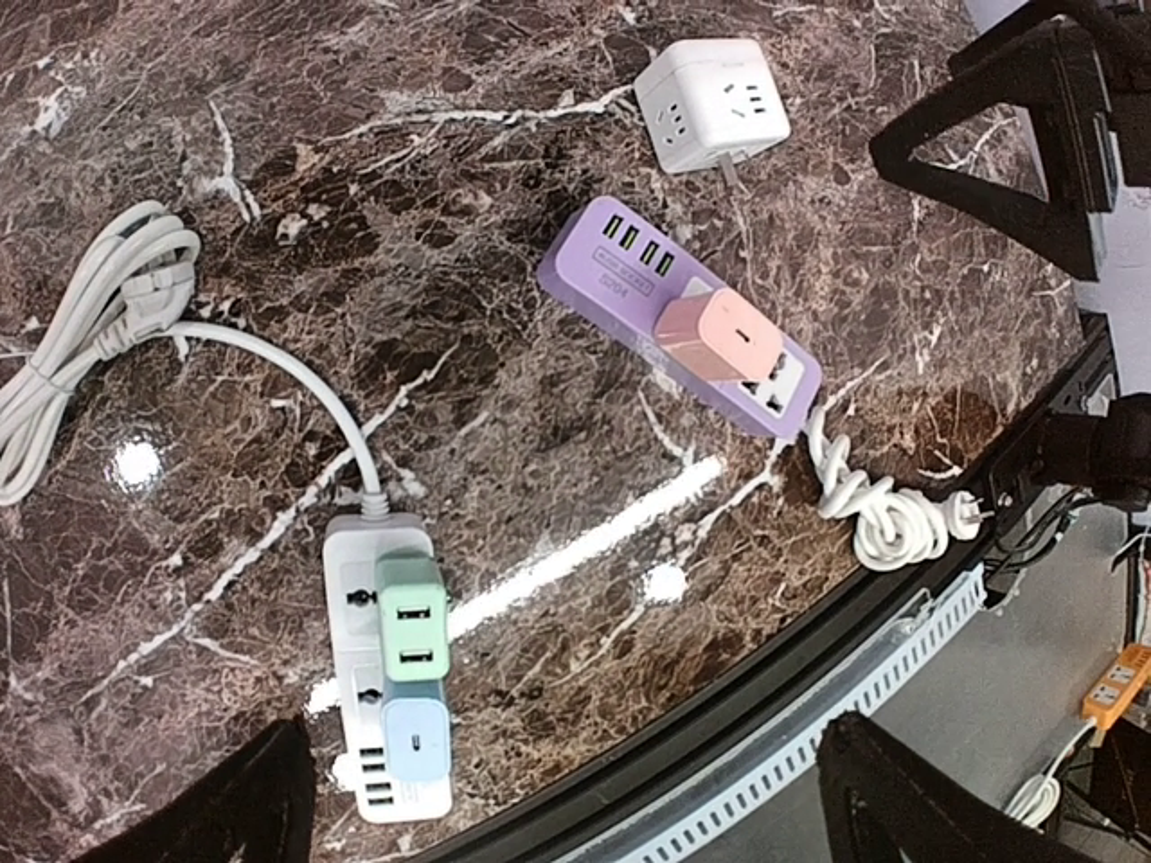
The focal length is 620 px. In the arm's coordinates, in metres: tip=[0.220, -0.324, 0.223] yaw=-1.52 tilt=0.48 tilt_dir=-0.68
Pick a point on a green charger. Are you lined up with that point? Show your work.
Green charger: at (409, 585)
Going straight down, the gripper lands at: (428, 522)
Error right in the picture: about -0.015 m
Error up in the picture: about -0.008 m
Picture right, in the arm's axes = (cos(yaw), sin(yaw)) = (cos(-1.52), sin(-1.52)) = (0.051, -0.999)
Picture up, in the arm's axes = (-sin(yaw), cos(yaw)) = (0.999, 0.051)
Move = error right * picture right + error up * picture up = -0.015 * (0.051, -0.999) + (-0.008) * (0.999, 0.051) = (-0.009, 0.015) m
New position = tip + move = (0.220, -0.324) + (-0.009, 0.015) = (0.211, -0.309) m
Distance to move = sqrt((-0.009)^2 + 0.015^2) = 0.017 m
Lined up (within 0.02 m)? 0.017 < 0.02, so yes
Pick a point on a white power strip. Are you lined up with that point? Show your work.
White power strip: at (356, 540)
Going straight down, the gripper lands at: (428, 522)
Error right in the picture: about -0.034 m
Error up in the picture: about 0.000 m
Picture right, in the arm's axes = (cos(yaw), sin(yaw)) = (cos(-1.52), sin(-1.52)) = (0.051, -0.999)
Picture up, in the arm's axes = (-sin(yaw), cos(yaw)) = (0.999, 0.051)
Move = error right * picture right + error up * picture up = -0.034 * (0.051, -0.999) + 0.000 * (0.999, 0.051) = (-0.002, 0.034) m
New position = tip + move = (0.220, -0.324) + (-0.002, 0.034) = (0.218, -0.290) m
Distance to move = sqrt((-0.002)^2 + 0.034^2) = 0.034 m
Lined up (within 0.02 m)? 0.034 >= 0.02, so no
